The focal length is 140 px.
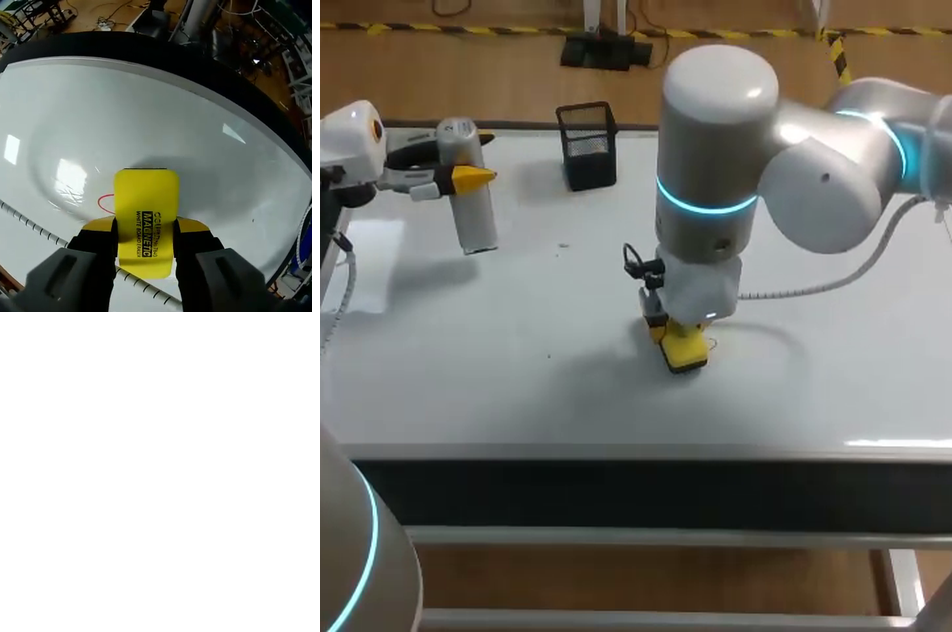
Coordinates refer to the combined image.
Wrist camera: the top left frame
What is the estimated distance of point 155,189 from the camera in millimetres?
92

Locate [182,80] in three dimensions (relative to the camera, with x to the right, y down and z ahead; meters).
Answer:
(0.032, -0.088, 0.141)

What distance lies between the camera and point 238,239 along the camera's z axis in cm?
14.7

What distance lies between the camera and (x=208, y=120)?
143 millimetres

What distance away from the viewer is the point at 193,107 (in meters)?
0.142

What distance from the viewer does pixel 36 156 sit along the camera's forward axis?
0.402 ft

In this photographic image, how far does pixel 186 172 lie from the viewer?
0.140 metres

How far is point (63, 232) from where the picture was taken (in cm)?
12.4

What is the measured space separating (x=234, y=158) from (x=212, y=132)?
4.4 centimetres

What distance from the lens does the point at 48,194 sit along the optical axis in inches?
4.86

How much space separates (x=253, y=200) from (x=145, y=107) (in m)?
0.187

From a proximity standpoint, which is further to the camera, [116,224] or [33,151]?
[33,151]

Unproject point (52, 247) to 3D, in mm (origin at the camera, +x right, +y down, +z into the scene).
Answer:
(-144, 131, 120)

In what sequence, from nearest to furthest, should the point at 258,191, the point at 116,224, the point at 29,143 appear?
the point at 116,224 < the point at 29,143 < the point at 258,191

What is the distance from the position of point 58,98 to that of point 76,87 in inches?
1.05

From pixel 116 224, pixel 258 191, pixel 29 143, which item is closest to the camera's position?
pixel 116 224

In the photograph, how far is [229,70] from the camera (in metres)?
0.150

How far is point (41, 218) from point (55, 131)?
0.388ft

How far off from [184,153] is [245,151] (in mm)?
86

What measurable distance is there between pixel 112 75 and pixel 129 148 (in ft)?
0.296

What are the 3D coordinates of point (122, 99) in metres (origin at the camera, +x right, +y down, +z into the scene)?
(-0.035, -0.060, 0.135)

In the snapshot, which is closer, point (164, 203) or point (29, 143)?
point (164, 203)
